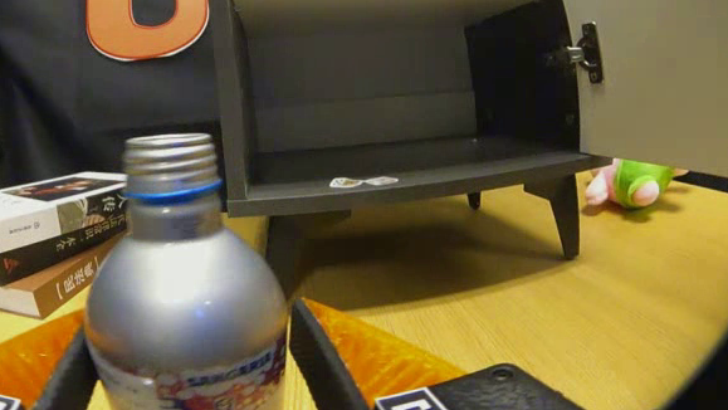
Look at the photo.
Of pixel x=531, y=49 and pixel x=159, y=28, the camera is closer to pixel x=531, y=49.
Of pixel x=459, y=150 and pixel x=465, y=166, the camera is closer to pixel x=465, y=166.
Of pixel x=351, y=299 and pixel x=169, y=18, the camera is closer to pixel x=351, y=299.
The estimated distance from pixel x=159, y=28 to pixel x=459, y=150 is 23.4 inches.
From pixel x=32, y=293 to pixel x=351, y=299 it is 12.0 inches.
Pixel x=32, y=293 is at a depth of 10.6 inches.
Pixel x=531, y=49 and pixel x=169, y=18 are 25.0 inches apart.
